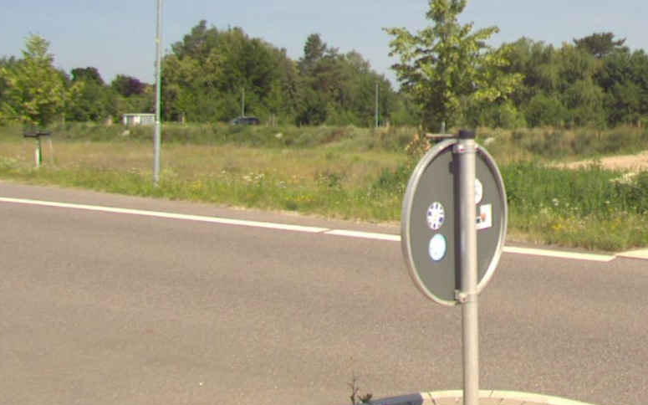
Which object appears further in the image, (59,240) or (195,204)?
(195,204)

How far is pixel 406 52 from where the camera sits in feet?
43.8

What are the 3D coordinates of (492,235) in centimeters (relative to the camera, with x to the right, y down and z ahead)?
(195, 39, 968)

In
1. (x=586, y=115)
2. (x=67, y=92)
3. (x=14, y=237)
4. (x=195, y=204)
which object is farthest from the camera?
(x=586, y=115)

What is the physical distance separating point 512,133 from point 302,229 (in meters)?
53.9

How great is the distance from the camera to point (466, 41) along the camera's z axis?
1252 cm

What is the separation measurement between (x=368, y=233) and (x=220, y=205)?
4.07 meters

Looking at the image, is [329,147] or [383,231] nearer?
[383,231]

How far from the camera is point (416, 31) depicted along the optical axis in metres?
12.5

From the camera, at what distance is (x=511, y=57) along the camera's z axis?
13157 mm

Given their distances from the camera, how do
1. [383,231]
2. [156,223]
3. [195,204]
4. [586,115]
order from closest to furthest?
[383,231] → [156,223] → [195,204] → [586,115]

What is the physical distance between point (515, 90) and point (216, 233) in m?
4.88

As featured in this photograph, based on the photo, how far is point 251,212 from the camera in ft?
41.4

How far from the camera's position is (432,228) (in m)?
10.3

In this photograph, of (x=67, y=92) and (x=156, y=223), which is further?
(x=67, y=92)

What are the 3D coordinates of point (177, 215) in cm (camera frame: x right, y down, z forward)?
(-199, 14, 1260)

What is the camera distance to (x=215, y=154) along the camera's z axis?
71032mm

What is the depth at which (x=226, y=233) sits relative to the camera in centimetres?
1043

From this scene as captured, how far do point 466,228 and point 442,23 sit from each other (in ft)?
15.4

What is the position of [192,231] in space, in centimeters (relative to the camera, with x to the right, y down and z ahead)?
(-152, 32, 1077)

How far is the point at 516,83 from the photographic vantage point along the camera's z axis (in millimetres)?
12419

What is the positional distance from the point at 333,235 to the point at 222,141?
73.8m

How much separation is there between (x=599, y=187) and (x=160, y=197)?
1125 centimetres
